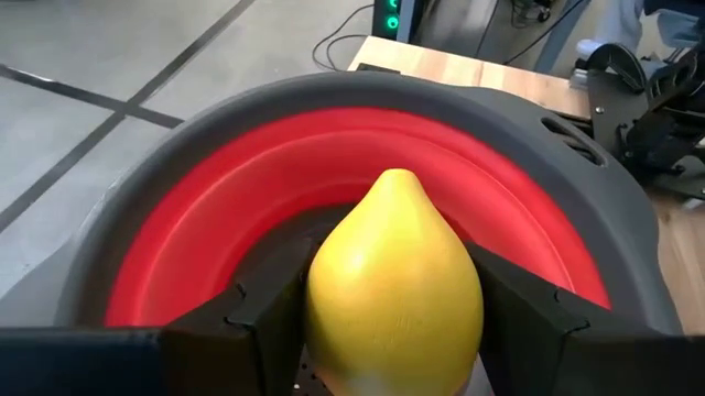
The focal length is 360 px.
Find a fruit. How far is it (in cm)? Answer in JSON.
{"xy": [394, 295], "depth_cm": 7.1}
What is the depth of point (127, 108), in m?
1.677
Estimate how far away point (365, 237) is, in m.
0.077
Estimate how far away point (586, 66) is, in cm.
53.2
